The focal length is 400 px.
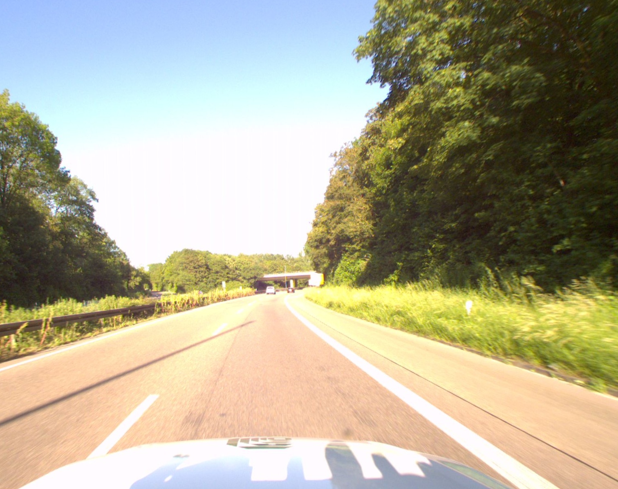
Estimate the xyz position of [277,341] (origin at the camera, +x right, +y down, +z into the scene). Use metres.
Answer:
(-0.97, 2.78, 11.25)

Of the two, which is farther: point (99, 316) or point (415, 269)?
point (415, 269)

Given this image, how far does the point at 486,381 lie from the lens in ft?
21.6

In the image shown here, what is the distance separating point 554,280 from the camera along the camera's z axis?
1340 cm

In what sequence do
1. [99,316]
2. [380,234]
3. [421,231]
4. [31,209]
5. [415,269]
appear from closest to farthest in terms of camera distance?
1. [99,316]
2. [421,231]
3. [415,269]
4. [380,234]
5. [31,209]

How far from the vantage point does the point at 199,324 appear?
1654 centimetres

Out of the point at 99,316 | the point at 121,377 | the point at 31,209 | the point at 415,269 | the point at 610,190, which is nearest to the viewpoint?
the point at 121,377

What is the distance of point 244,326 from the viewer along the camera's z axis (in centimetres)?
1541

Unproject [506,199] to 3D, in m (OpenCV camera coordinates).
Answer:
(6.73, -1.45, 15.26)

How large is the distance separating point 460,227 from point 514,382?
13.8 metres

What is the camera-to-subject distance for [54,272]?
47.4 m

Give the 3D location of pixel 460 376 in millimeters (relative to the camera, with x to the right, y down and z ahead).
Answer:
(2502, 2215, 6919)

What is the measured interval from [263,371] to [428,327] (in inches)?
264

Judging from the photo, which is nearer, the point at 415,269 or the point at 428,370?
the point at 428,370

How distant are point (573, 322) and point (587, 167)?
27.6ft

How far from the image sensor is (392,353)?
360 inches

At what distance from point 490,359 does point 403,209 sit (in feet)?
65.5

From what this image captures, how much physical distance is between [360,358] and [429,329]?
4275 millimetres

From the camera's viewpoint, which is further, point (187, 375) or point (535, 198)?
point (535, 198)

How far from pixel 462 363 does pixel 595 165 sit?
31.6 ft

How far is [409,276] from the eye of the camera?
2539 centimetres

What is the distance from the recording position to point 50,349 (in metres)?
9.39

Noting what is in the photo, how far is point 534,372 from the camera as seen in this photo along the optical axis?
743 centimetres
